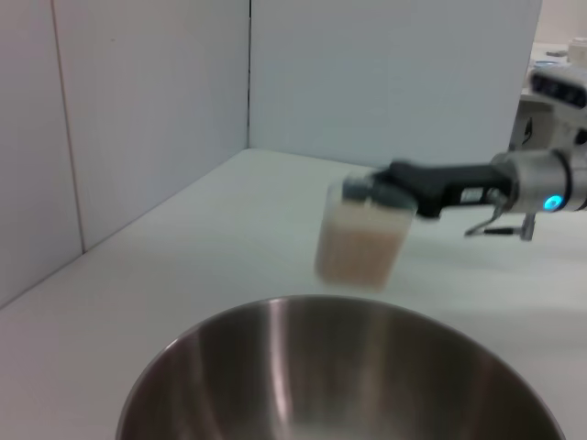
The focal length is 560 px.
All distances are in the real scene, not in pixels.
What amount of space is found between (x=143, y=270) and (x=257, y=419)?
0.25 m

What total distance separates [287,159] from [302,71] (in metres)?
0.13

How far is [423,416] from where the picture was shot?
0.35m

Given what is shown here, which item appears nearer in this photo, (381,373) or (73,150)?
(381,373)

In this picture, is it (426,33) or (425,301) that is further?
(426,33)

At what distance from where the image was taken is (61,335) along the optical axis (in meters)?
0.47

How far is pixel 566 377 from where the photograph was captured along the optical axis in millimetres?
449

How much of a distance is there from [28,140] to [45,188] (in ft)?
0.17

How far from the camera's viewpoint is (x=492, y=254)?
0.62 metres

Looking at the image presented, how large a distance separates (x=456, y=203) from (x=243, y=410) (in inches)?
9.65

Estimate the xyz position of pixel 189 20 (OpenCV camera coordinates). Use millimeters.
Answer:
(-117, -242, 673)

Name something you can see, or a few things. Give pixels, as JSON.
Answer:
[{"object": "cup", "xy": [359, 240]}]

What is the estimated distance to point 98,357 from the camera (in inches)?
17.57

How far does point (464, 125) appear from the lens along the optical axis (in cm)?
79.0

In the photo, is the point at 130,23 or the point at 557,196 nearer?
the point at 557,196

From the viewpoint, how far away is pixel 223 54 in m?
0.77

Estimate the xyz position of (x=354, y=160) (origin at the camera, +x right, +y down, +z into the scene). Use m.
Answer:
(0.104, -0.096, 0.865)

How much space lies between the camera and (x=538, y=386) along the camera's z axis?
17.28 inches
